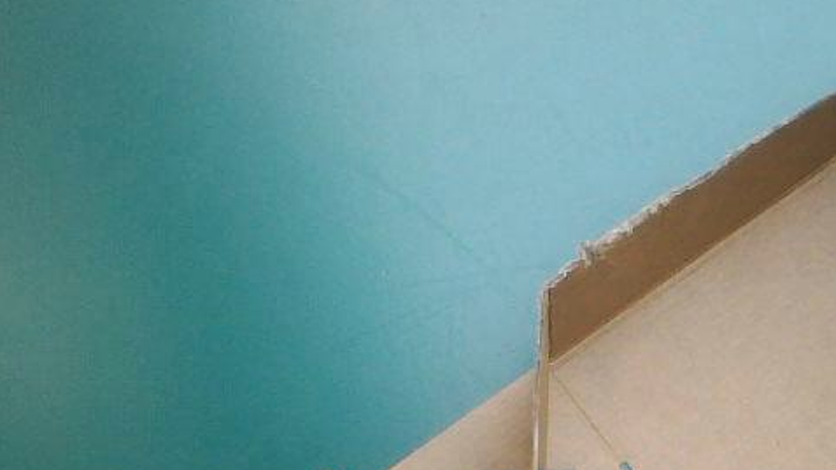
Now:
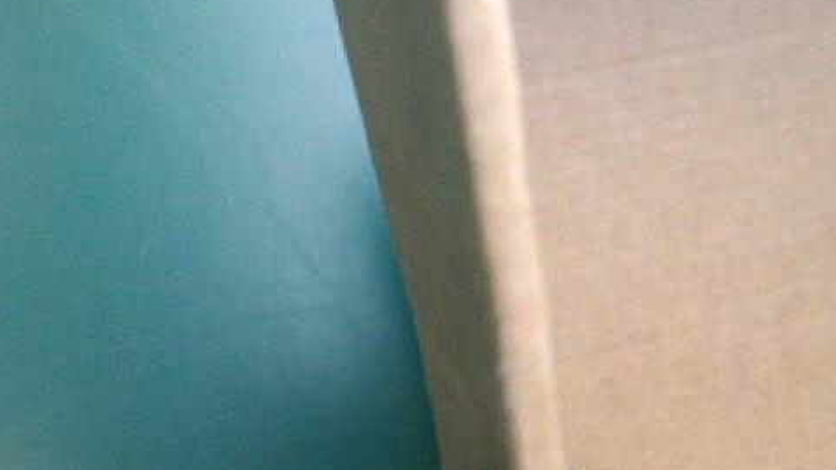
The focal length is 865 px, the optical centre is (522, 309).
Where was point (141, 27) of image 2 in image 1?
[382, 140]
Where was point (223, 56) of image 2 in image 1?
[429, 146]
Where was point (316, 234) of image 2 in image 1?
[498, 233]
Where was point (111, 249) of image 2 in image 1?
[386, 262]
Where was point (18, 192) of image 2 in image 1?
[332, 240]
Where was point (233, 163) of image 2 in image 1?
[445, 203]
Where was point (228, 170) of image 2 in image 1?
[442, 207]
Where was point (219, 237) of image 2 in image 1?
[444, 245]
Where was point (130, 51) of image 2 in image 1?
[378, 154]
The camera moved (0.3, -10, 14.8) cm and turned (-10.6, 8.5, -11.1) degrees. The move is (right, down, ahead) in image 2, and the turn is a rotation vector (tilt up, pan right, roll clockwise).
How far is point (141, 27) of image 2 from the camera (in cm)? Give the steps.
Same point in image 1: (382, 140)
Lens distortion: small
With the camera's turn undone = (382, 140) rotated by (10.6, -8.5, 11.1) degrees = (289, -83)
Shift in x = 289 - 141 = 148 px
Pixels from centre = 289 - 522 = -233 px
Depth = (focal length * move right - pixels from centre * move ahead) / shift = (865 * 0.3 - (-233) * 14.8) / 148 = (259.5 - (-3448.4)) / 148 = 3707.9 / 148 = 25.1 cm
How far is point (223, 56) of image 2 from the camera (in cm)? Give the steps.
Same point in image 1: (429, 146)
Lens distortion: small
With the camera's turn undone = (429, 146) rotated by (10.6, -8.5, 11.1) degrees = (340, -63)
Shift in y = -63 - 56 = -119 px
Pixels from centre = -63 - 309 = -372 px
Depth = (focal length * move down - pixels from centre * move ahead) / shift = (865 * (-10) - (-372) * 14.8) / (-119) = (-8650 - (-5505.6)) / (-119) = -3144.4 / (-119) = 26.4 cm
